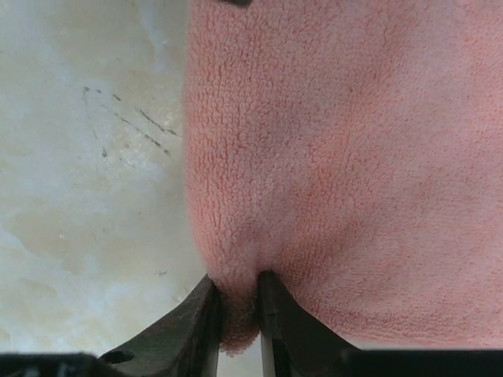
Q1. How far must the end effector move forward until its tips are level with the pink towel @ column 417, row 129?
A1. 0.025 m.

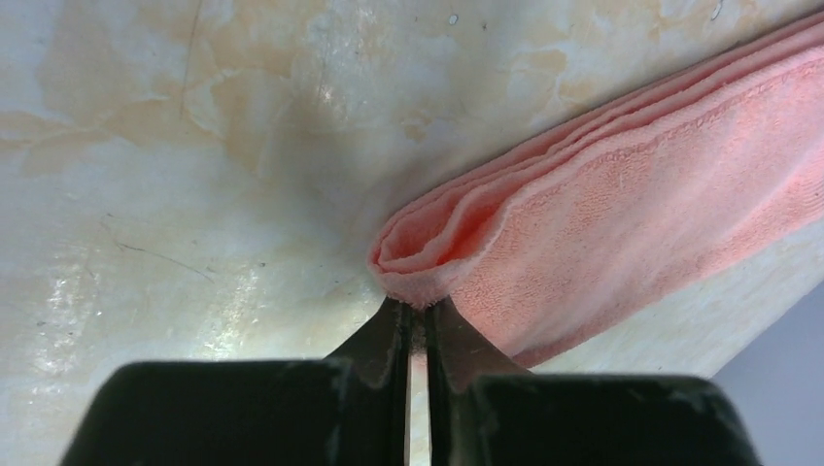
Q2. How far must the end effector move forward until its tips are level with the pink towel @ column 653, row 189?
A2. 0.038 m.

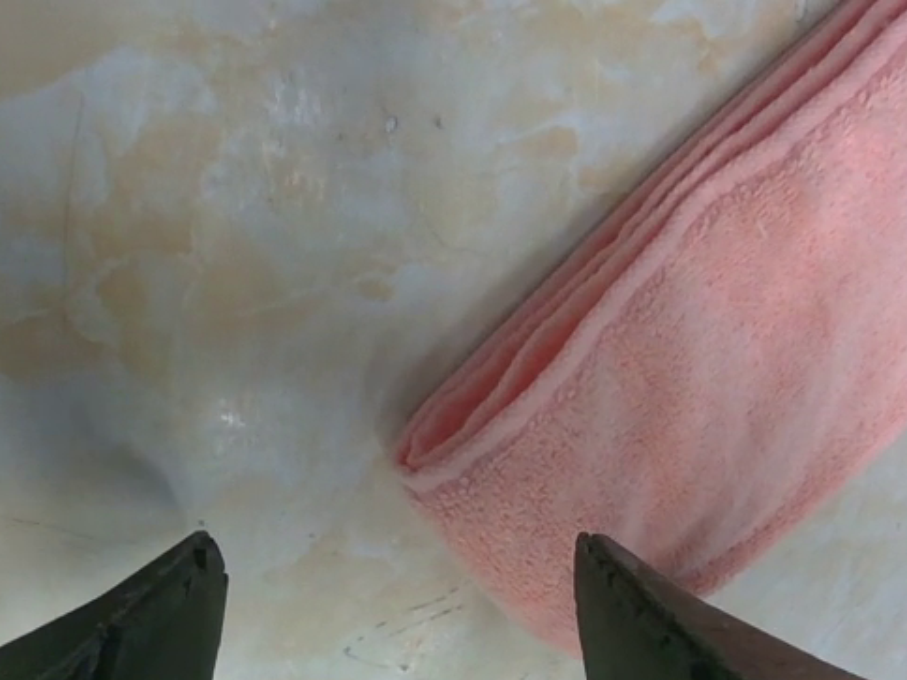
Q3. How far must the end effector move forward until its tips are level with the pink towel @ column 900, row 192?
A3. 0.093 m.

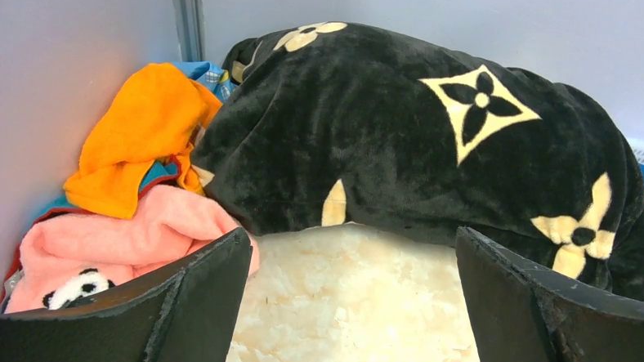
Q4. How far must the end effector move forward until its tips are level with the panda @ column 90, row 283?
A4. 0.076 m.

